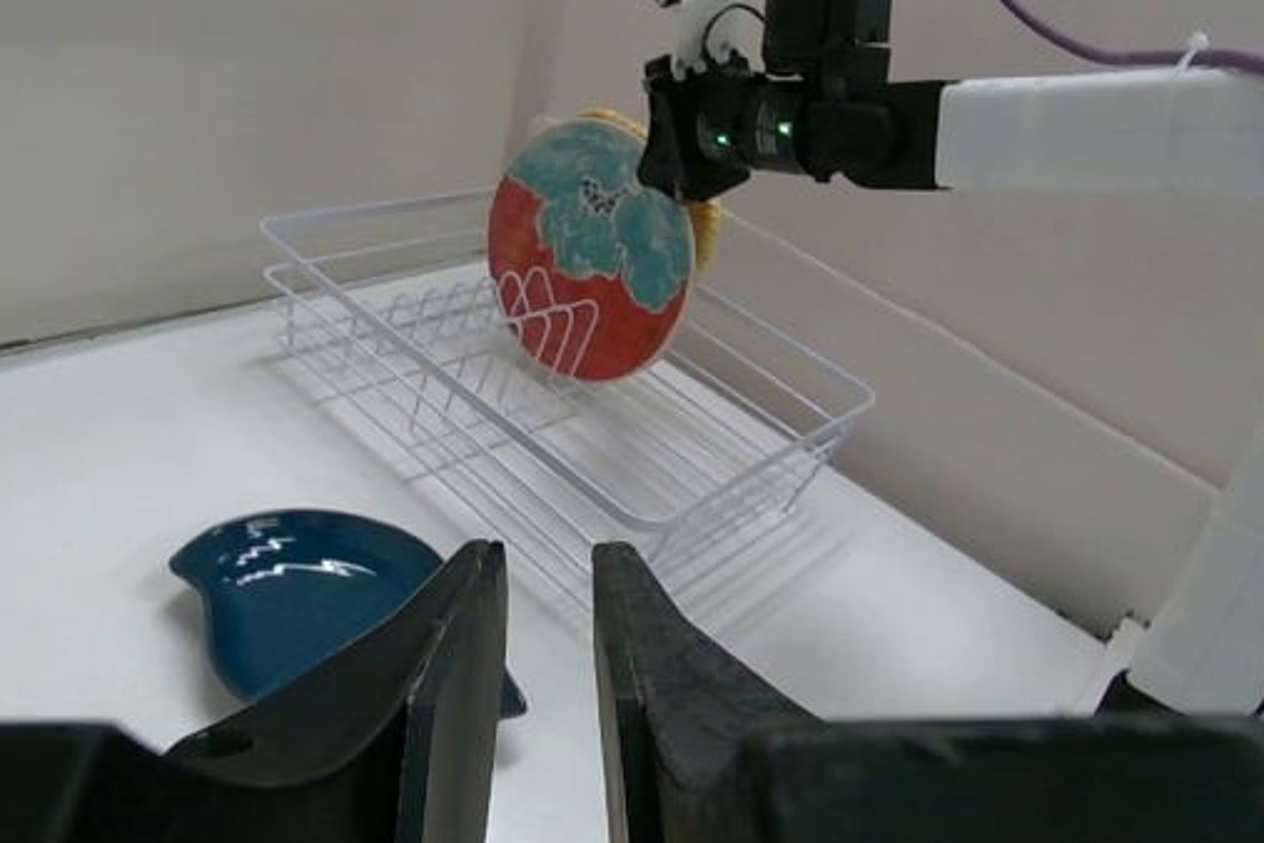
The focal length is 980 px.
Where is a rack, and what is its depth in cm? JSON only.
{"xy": [679, 460], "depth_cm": 82.8}
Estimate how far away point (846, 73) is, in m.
0.548
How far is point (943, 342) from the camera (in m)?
0.839
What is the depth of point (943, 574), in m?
0.795
